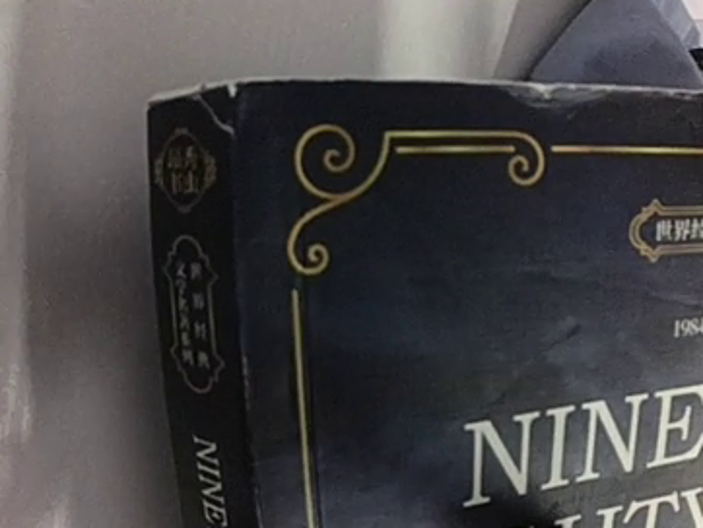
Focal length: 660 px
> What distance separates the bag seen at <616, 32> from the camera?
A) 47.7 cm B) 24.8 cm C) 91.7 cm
B
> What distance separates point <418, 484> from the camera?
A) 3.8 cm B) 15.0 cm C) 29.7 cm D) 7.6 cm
D
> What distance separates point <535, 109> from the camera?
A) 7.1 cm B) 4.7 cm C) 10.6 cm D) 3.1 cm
A
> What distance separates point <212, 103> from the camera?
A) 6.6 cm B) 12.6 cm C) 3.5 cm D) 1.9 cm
A
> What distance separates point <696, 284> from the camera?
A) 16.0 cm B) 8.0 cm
B
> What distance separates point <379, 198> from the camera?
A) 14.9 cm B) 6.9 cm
B
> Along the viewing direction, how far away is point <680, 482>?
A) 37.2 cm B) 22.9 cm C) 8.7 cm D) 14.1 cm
C
